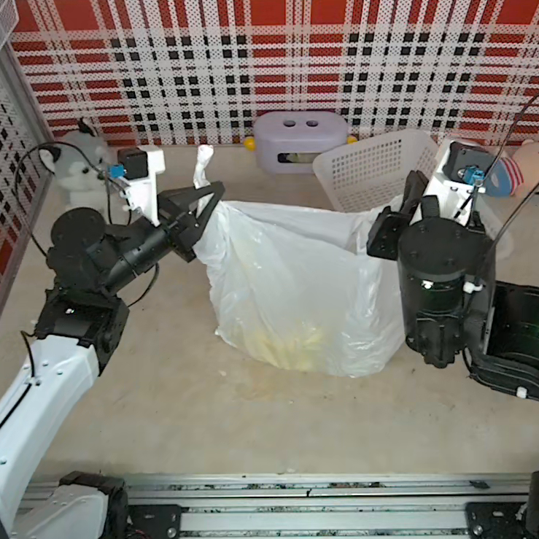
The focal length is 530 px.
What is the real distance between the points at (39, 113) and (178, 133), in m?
0.302
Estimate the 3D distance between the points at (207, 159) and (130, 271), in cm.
16.1
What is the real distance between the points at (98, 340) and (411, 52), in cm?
83.8
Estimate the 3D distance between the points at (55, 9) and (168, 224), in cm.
61.4
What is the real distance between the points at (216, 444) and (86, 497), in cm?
24.9
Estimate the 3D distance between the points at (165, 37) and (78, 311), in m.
0.651
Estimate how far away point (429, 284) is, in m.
0.391
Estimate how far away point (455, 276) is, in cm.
38.1
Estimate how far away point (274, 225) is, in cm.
68.0
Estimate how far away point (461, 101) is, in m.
1.205
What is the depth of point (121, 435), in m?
0.848
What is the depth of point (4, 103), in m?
1.099
